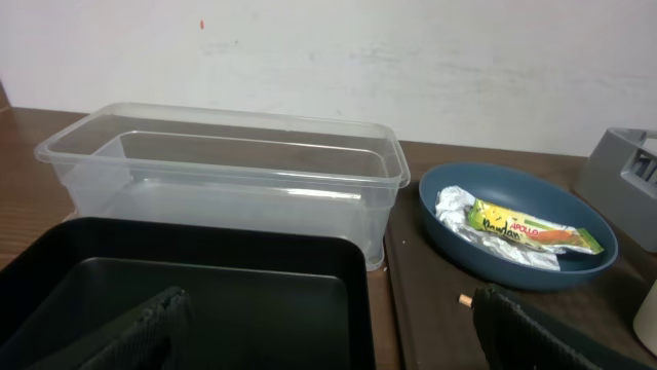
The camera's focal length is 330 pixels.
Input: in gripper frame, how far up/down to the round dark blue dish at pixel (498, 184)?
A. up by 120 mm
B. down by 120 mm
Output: B. down by 120 mm
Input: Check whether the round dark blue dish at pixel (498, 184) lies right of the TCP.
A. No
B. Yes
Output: B. Yes
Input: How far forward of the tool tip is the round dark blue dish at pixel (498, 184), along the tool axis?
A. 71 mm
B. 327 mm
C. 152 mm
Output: B. 327 mm
